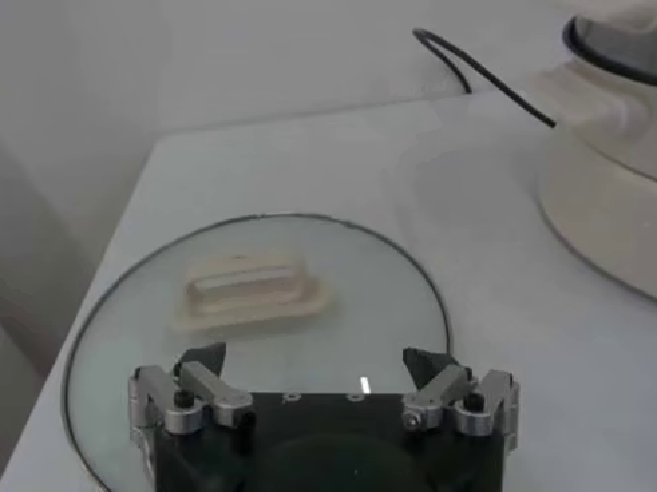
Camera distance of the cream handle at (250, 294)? Roughly 295 mm.
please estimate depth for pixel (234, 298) It's about 294 mm away.
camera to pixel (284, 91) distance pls Maybe 587 mm.
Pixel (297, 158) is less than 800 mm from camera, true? yes
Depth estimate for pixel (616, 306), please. It's about 314 mm away.
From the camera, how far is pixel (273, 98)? I'd say 589 mm.
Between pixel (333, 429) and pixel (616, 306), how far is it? It comes to 258 mm.
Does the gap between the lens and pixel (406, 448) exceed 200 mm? no
